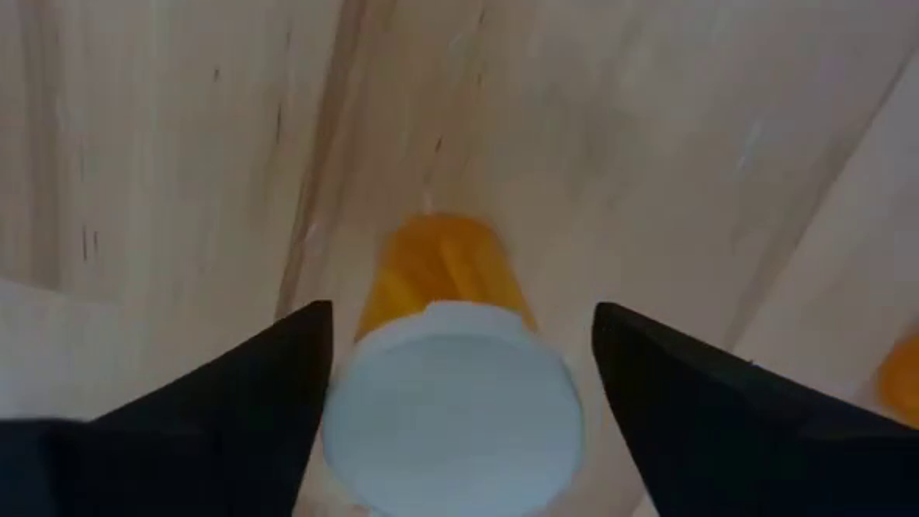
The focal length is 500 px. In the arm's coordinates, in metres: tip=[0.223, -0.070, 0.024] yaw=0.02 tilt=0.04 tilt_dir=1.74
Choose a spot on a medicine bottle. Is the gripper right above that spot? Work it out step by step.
Medicine bottle: at (450, 393)
Spot straight below the gripper: (471, 330)
Offset right in the picture ≈ -0.006 m
Offset up in the picture ≈ 0.003 m
Picture right, in the arm's axes = (cos(yaw), sin(yaw)) = (cos(0.02), sin(0.02)) = (1.000, 0.020)
Picture up, in the arm's axes = (-sin(yaw), cos(yaw)) = (-0.020, 1.000)
Move = offset right · picture right + offset up · picture up = -0.006 · (1.000, 0.020) + 0.003 · (-0.020, 1.000) = (-0.006, 0.003) m
Target = tip + move = (0.223, -0.070) + (-0.006, 0.003) = (0.217, -0.067) m
Length of the move = √((-0.006)² + 0.003²) = 0.007 m
Lined up (within 0.02 m)? 0.007 < 0.02, so yes
